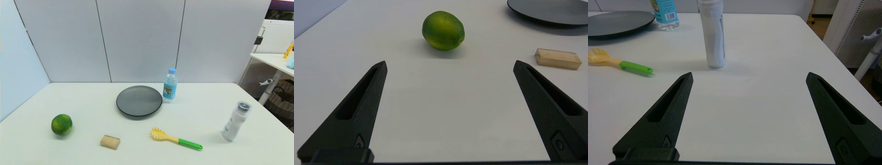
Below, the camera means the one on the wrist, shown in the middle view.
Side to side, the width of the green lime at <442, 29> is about 76 millimeters.
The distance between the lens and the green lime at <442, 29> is 282 millimeters.
